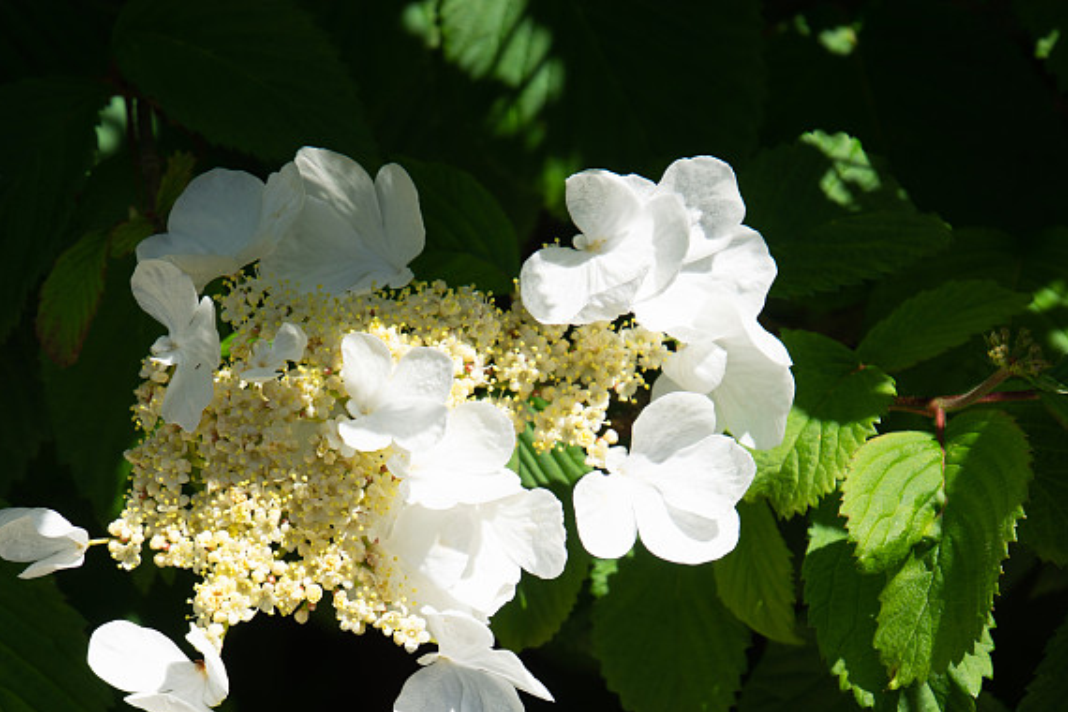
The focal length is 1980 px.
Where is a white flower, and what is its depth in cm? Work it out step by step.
Pixel: (667, 488)
Edge pixels: (591, 551), (729, 437)
Size in the image = √((729 − 591)² + (551 − 437)²) = 179 px
Actual size ≈ 2.2 cm
Depth = focal length × actual size ÷ size in the image = 1980 × 2.2 ÷ 179 = 24.3 cm
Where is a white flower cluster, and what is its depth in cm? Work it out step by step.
Pixel: (422, 424)
Edge pixels: (0, 553), (754, 317)
Size in the image = √((754 − 0)² + (553 − 317)²) = 790 px
Actual size ≈ 9.4 cm
Depth = focal length × actual size ÷ size in the image = 1980 × 9.4 ÷ 790 = 23.6 cm
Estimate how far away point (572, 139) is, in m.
0.308
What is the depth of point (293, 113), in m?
0.292
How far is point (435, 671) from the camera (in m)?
0.238
